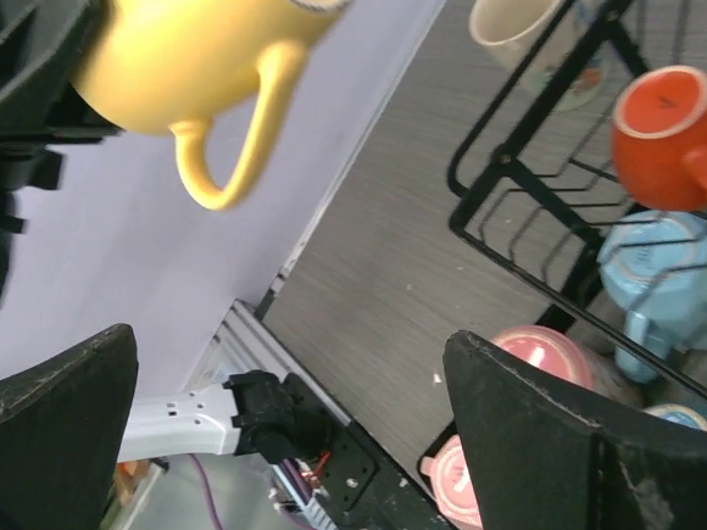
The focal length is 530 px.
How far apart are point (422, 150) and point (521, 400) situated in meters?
0.64

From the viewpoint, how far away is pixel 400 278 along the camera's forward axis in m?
0.67

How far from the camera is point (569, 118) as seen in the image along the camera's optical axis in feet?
1.93

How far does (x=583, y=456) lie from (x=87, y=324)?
0.80 meters

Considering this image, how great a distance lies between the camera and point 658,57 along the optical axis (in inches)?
21.62

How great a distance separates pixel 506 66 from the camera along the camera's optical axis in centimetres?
54.2

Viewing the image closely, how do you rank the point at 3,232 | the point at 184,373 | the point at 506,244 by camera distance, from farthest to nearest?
1. the point at 184,373
2. the point at 506,244
3. the point at 3,232

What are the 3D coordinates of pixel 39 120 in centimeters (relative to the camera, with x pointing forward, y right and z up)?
(20.2, -12.7, 5.9)

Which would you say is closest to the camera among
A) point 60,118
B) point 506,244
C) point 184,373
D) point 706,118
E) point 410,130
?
point 60,118

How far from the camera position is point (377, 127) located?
31.36 inches

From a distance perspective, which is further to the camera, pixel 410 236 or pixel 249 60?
pixel 410 236

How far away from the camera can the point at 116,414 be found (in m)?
0.13

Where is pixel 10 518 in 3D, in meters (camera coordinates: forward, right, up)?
(0.079, -0.056, -0.041)

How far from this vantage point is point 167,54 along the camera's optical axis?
171mm

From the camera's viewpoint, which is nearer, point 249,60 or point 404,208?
point 249,60

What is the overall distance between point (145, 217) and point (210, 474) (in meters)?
0.40

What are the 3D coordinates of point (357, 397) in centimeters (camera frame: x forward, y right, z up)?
(64.7, 0.4, -16.3)

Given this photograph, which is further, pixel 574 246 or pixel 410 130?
pixel 410 130

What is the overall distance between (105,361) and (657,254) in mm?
345

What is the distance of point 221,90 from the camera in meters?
0.18

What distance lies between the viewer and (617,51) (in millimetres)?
339

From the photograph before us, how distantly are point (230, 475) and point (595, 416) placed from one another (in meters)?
0.74

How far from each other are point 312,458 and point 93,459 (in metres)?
0.55
